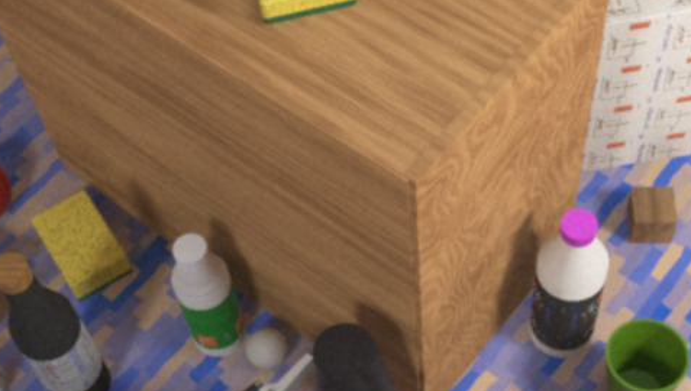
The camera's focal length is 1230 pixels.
As far as I can tell, the cup near [351, 381] is 96.0 cm from the camera.
The distance between the lens and the block near [651, 215] is 120.5 cm.
The estimated depth of the sponge near [81, 245] from the camera is 124.1 cm.
Of point [122, 207] and point [322, 348], the one in front from the camera's view is point [322, 348].
As far as I can tell, point [242, 261] is 116.2 cm from the camera.
The distance between the lens and point [45, 102] is 121.3 cm.
From the sponge near [81, 245] to the block near [651, 215] it is 56.6 cm.
